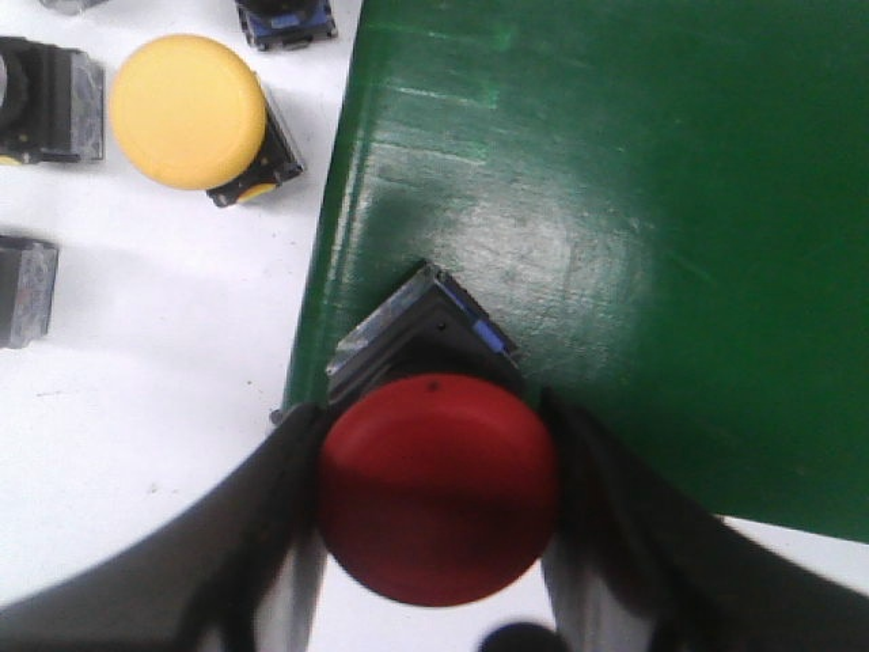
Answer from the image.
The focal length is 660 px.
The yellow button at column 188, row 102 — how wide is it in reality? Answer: 3.8 cm.
